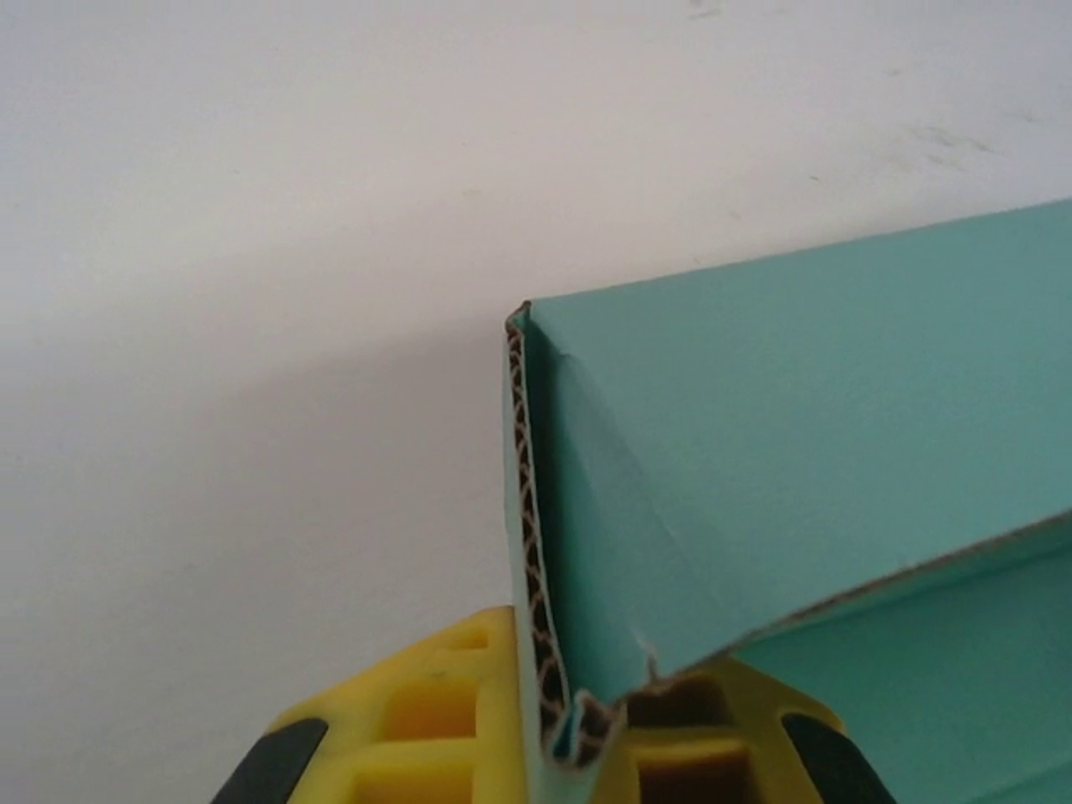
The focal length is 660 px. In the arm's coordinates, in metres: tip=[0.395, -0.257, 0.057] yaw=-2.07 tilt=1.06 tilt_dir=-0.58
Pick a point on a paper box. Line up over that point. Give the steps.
Paper box: pixel (704, 486)
Going straight down, the gripper lands at: (543, 645)
Offset right in the picture ≈ 0.017 m
Offset up in the picture ≈ 0.014 m
Picture right, in the arm's axes = (cos(yaw), sin(yaw)) = (cos(-2.07), sin(-2.07)) = (-0.479, -0.878)
Picture up, in the arm's axes = (-sin(yaw), cos(yaw)) = (0.878, -0.479)
Move = offset right × picture right + offset up × picture up = 0.017 × (-0.479, -0.878) + 0.014 × (0.878, -0.479) = (0.004, -0.022) m
New position = tip + move = (0.395, -0.257) + (0.004, -0.022) = (0.399, -0.279) m
Length of the move = √(0.004² + (-0.022)²) = 0.022 m
Lined up already (within 0.02 m)? 0.022 ≥ 0.02, so no
